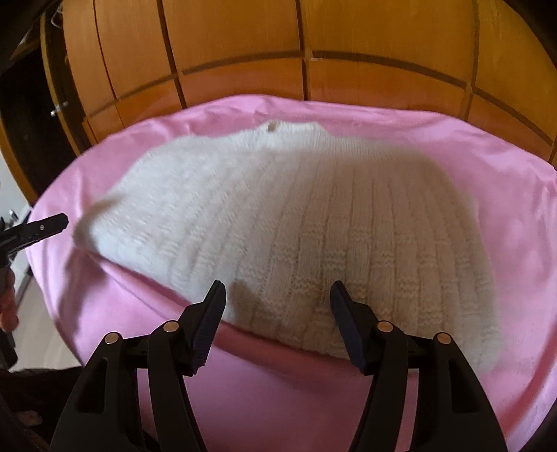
- closest to cam between the surface at (434, 93) and the surface at (158, 205)?
- the surface at (158, 205)
- Estimate how far from the lens the surface at (141, 274) is.
- 152 mm
- In this image, is the surface at (197, 90) over 990 mm away from the camera? Yes or no?
- no
- the depth at the surface at (178, 262)?
- 140 mm
- How far away from the viewer does the surface at (124, 155) sit?
- 387 mm
- the depth at the surface at (435, 104)?
- 328 mm
